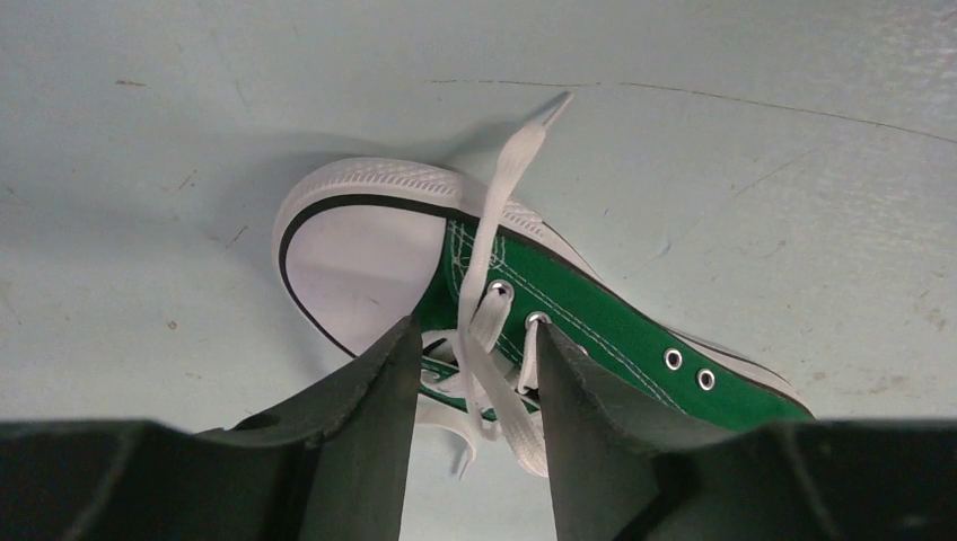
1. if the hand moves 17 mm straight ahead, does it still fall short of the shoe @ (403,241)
yes
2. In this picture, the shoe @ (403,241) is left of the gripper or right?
left
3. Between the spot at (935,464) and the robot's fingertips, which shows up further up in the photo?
the robot's fingertips
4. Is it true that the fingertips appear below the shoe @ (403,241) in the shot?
yes
